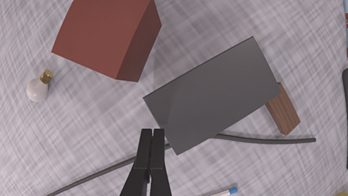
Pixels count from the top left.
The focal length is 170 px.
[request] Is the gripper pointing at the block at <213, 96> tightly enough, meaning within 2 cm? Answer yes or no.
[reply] No
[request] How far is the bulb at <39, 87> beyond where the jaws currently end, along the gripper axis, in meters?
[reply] 0.056 m
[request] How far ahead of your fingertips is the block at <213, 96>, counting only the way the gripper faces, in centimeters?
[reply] 1.8 cm
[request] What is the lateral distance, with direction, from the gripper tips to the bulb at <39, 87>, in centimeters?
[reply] Left 12.9 cm
